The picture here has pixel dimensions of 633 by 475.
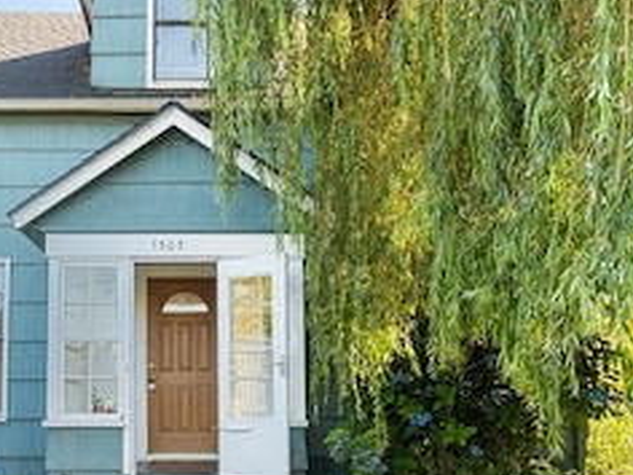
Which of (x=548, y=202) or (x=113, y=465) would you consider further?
(x=113, y=465)

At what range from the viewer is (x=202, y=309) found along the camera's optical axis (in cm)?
975

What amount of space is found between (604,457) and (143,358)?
6650 mm

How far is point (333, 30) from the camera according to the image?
5593mm

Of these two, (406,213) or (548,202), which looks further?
(406,213)

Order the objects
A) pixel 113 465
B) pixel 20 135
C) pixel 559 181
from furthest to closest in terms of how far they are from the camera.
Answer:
pixel 20 135 → pixel 113 465 → pixel 559 181

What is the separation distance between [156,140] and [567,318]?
17.7 ft

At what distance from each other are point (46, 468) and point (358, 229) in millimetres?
4388

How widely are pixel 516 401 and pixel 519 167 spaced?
16.4 ft

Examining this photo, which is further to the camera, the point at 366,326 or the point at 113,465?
the point at 113,465

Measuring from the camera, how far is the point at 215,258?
812 centimetres

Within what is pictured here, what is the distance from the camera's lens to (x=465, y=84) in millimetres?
4290

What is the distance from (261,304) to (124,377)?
1532 mm

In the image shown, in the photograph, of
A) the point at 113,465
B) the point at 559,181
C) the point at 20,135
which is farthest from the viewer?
the point at 20,135

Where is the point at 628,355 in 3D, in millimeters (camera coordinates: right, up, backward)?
(1430, -571, -4059)

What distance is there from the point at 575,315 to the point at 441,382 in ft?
17.0

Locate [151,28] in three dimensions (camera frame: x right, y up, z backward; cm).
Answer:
(-192, 234, -965)

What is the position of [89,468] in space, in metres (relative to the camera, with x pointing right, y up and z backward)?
(-2.23, -2.26, -7.70)

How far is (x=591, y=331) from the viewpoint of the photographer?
336cm

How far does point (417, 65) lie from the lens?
16.2 feet

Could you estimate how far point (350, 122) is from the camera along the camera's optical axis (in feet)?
18.3

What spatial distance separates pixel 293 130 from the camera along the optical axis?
5683mm

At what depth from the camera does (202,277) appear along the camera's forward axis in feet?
31.4
